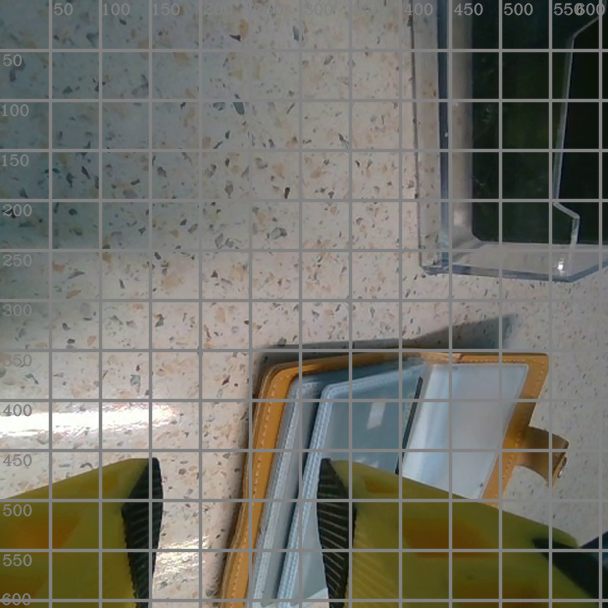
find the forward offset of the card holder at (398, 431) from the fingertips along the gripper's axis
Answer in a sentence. I'd say 8.1 cm.
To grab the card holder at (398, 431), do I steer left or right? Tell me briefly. Should be right.
